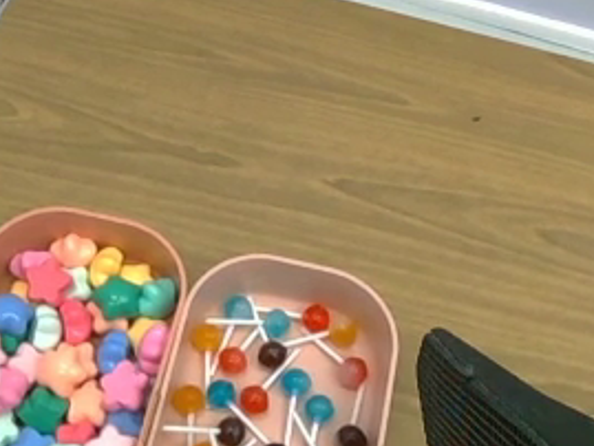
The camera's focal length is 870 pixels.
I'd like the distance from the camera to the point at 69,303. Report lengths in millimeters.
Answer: 421 mm
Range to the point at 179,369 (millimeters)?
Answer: 412 mm
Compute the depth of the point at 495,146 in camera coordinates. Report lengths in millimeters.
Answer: 530 mm
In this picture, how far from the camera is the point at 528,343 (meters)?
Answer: 0.463 m
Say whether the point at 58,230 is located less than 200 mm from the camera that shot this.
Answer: no
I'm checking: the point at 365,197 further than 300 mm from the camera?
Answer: yes
